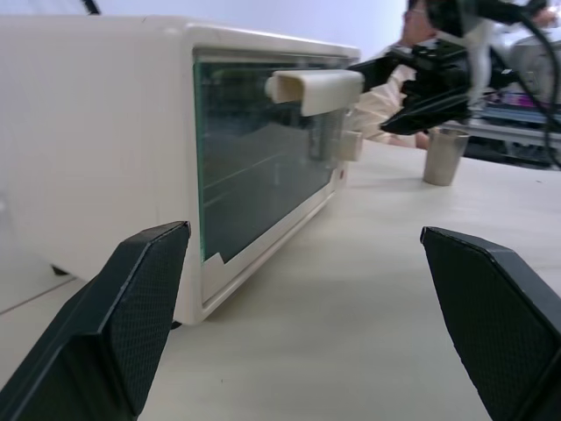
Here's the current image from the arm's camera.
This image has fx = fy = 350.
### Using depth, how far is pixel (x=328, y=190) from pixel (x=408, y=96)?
Approx. 144 millimetres.

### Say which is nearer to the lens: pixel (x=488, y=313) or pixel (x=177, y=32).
Pixel (x=488, y=313).

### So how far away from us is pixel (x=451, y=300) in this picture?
Approx. 86 millimetres.

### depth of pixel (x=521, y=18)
Approx. 258 millimetres.

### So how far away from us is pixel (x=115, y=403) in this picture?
Approx. 63 millimetres.

